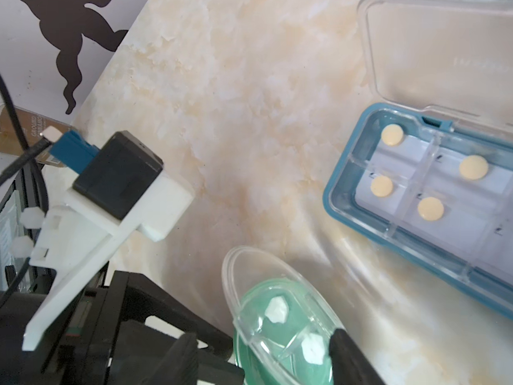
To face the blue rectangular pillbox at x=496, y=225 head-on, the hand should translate 0.106 metres right and 0.017 metres up.
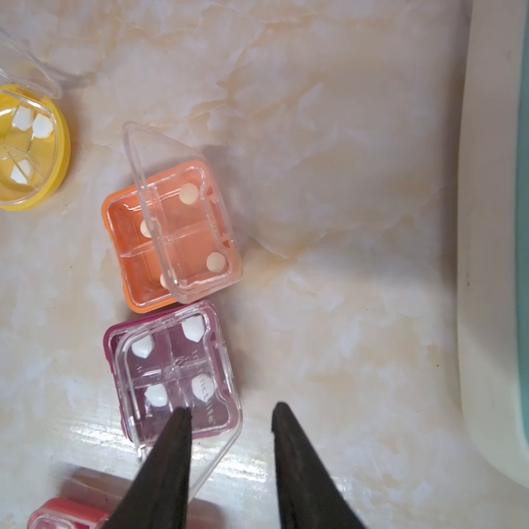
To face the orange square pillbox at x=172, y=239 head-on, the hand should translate 0.038 metres left and 0.018 metres up.
